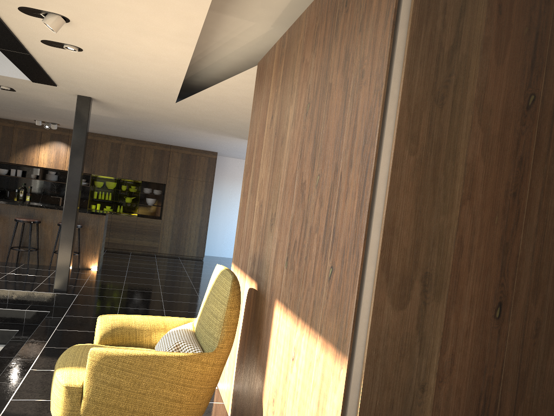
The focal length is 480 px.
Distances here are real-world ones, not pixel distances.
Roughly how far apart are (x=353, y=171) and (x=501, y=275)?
704mm

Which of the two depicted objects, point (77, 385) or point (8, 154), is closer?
point (77, 385)

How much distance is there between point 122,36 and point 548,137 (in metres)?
3.13

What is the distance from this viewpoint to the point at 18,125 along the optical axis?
1073 cm

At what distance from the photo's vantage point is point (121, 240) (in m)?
11.4

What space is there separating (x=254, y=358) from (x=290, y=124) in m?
1.44

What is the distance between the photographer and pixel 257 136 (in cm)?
363

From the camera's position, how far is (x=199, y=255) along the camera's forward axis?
11952 millimetres

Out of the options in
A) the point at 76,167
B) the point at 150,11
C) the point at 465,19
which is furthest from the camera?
the point at 76,167

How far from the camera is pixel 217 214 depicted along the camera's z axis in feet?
42.3

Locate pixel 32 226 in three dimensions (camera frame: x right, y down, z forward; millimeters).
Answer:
(-4040, 191, 7918)

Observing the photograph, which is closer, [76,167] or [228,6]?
[228,6]

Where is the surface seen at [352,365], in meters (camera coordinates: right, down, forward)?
(0.28, 0.55, 1.75)

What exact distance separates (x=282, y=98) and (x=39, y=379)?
109 inches

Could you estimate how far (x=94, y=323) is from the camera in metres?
5.30

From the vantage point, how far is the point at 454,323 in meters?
1.82

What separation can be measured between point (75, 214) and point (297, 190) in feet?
16.4

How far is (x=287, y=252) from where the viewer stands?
2.57 m

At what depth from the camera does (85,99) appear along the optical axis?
6.56 meters

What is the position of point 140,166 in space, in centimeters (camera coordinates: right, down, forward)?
(-327, -116, 1147)

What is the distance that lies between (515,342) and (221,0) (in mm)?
3038

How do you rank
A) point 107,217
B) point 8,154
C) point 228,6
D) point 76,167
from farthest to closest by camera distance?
point 8,154 → point 107,217 → point 76,167 → point 228,6
